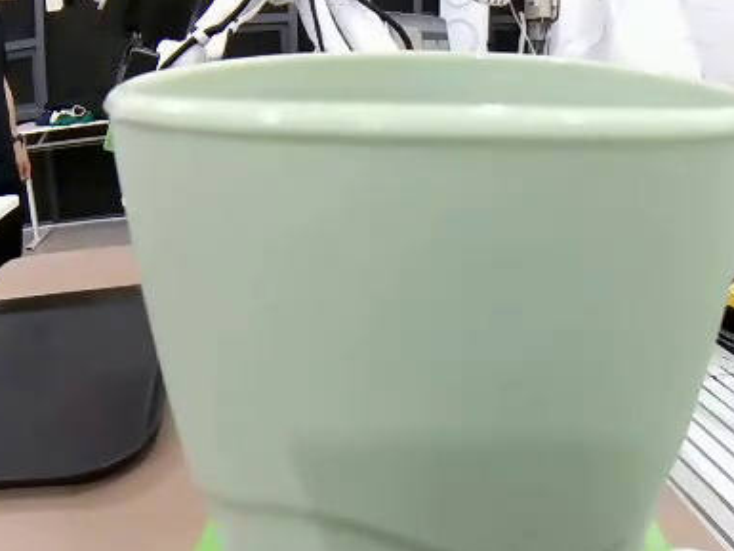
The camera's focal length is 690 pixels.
How far off is the spot at pixel 65,182 from the spot at pixel 523,542, in centimetres? A rough figure will do. Leave out the unit.
Answer: 490
Estimate depth: the spot at pixel 65,182. Give it in centimetres. A rough figure will do. Leave out the unit.
Answer: 445
depth of the spot at pixel 82,48
Give it in centimetres. A rough figure will do. Leave out the unit.
Answer: 435
I'd like the distance from the camera to the spot at pixel 603,456. Give it in centimetres. A rough figure will do. Leave out the unit.
Answer: 7
